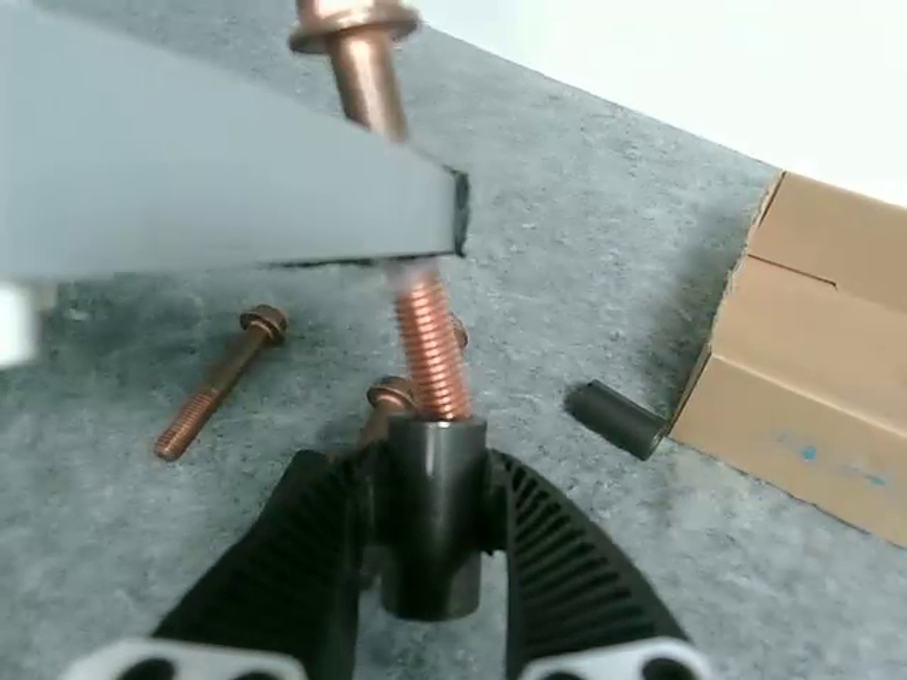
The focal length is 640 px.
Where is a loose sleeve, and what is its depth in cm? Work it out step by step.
Location: (618, 417)
Edges: (604, 436), (625, 396)
Apparent size = sqrt((625 - 604)**2 + (436 - 396)**2) = 45 px
True size ~ 1.8 cm
Depth = focal length * true size / apparent size = 640 * 1.8 / 45 = 25.6 cm
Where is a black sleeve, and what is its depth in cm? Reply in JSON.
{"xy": [430, 516], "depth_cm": 11.8}
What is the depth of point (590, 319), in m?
0.304
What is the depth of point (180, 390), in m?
0.253
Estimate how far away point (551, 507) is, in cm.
10.8
